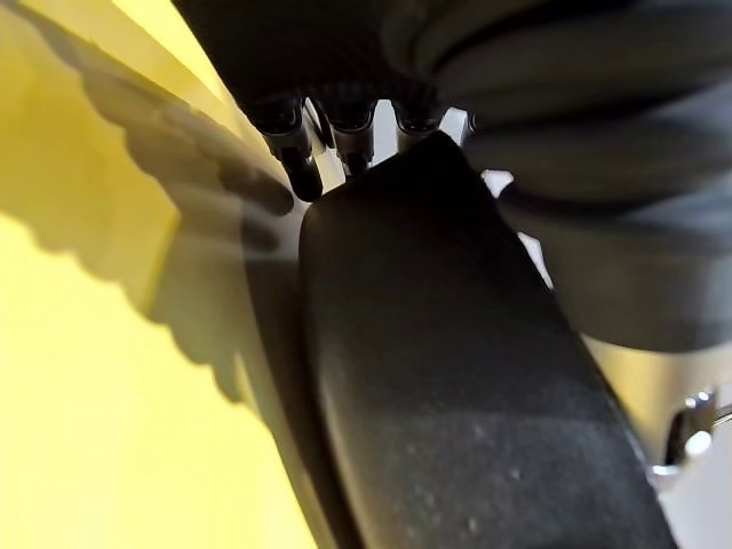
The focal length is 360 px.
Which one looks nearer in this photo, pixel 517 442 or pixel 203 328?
pixel 517 442

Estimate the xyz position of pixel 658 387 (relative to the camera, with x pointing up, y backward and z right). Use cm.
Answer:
(-1.7, -6.5, 5.1)

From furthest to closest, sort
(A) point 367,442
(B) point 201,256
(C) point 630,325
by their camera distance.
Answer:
1. (B) point 201,256
2. (A) point 367,442
3. (C) point 630,325

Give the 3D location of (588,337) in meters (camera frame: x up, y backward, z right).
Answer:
(-0.008, -0.070, 0.042)

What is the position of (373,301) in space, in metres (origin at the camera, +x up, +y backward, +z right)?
(-0.002, -0.096, 0.000)

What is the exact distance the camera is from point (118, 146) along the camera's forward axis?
3.74 inches

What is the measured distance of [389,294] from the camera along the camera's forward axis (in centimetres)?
9.5

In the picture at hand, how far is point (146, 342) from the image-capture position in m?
0.08

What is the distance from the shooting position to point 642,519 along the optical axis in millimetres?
63

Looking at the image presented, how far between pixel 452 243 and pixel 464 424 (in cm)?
4.6

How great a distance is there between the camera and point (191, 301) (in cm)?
9.5

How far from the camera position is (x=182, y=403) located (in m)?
0.08

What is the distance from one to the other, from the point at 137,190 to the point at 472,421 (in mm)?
102

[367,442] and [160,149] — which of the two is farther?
[160,149]

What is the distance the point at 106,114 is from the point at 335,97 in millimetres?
62

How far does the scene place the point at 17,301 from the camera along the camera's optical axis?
0.06 meters

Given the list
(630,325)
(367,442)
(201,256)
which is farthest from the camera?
(201,256)

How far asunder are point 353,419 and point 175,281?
0.190ft

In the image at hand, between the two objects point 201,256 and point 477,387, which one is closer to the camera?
point 477,387

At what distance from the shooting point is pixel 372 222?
10.8 cm

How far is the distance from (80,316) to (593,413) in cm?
10.2

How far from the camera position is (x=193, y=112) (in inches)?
5.51

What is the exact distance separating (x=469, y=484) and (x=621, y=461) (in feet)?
0.09
